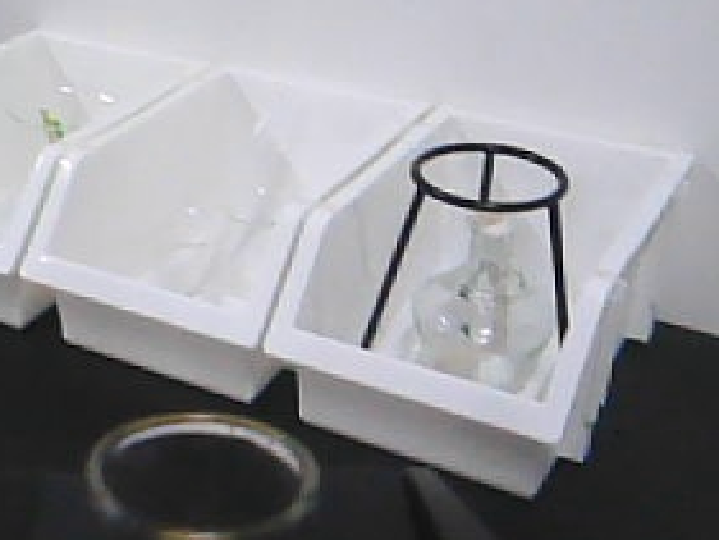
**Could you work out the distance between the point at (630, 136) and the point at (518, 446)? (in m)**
around 0.236 m

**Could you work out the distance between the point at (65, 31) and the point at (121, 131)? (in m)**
around 0.199 m

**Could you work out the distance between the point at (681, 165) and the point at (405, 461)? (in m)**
around 0.241 m

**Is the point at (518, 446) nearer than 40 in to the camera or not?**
yes

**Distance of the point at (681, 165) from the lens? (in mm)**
around 756 mm

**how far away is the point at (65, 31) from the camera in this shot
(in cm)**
around 91.5 cm

